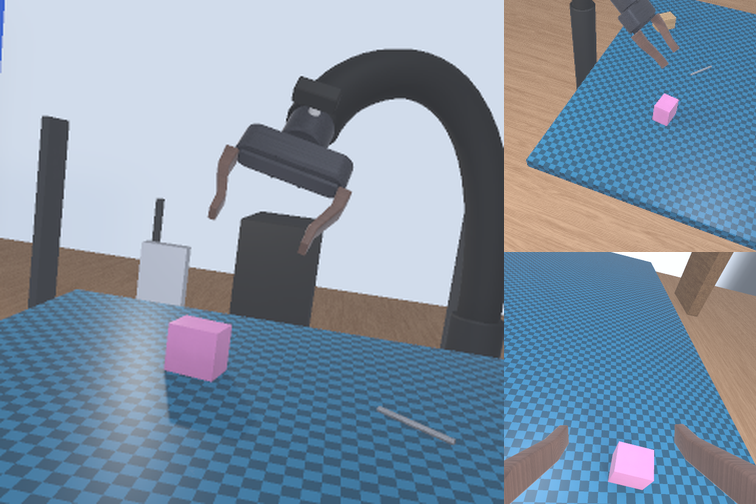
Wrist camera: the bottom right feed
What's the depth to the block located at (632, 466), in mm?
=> 241
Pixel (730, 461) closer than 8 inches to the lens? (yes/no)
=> Yes
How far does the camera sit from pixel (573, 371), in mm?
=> 399
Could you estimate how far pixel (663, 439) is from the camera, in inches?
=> 13
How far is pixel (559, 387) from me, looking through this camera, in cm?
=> 36
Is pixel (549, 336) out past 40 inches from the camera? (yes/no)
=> No
